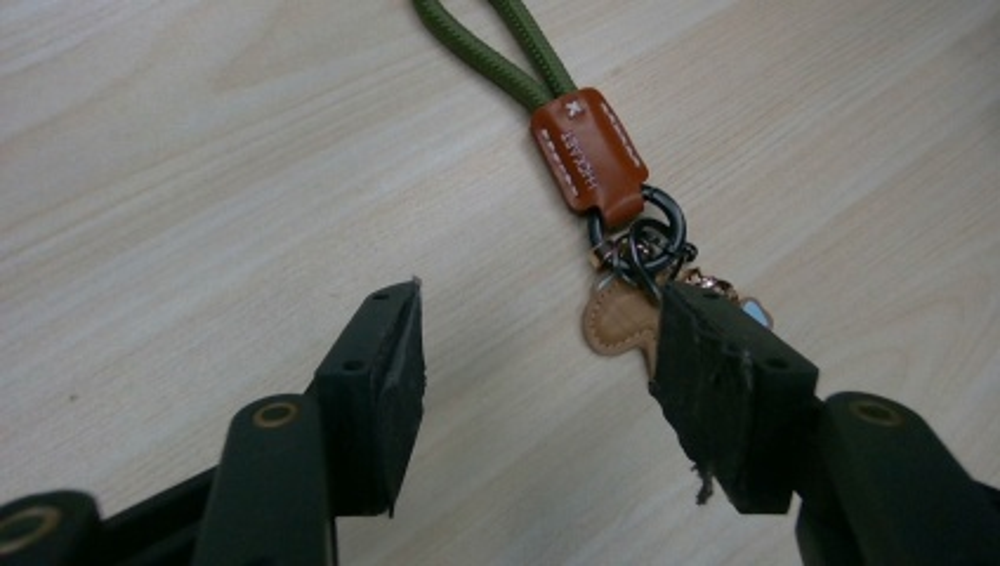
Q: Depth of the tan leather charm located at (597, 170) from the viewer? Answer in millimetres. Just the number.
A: 152
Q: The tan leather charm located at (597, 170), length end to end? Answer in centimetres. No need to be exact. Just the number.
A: 4
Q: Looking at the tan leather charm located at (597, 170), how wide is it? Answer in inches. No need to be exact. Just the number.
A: 1
